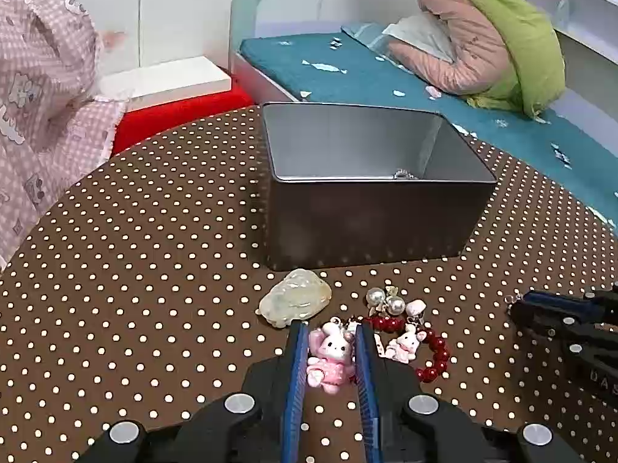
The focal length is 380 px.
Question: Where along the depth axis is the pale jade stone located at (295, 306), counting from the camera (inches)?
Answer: 8.0 inches.

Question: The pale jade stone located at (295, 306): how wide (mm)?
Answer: 27 millimeters.

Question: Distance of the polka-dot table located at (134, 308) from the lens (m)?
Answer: 0.192 meters.

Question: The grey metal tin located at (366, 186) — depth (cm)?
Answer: 19.7 centimeters.

